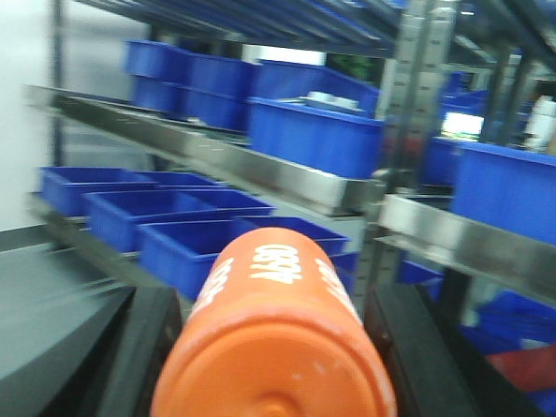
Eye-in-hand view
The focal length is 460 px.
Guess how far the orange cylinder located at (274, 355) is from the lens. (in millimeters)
About 86 millimeters.
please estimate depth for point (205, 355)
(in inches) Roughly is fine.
About 3 inches.
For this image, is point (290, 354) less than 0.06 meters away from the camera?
No.
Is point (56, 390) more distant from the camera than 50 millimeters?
Yes.
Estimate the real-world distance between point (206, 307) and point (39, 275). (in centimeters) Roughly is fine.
About 262 centimeters.
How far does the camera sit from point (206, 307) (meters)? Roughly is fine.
About 0.10 meters.
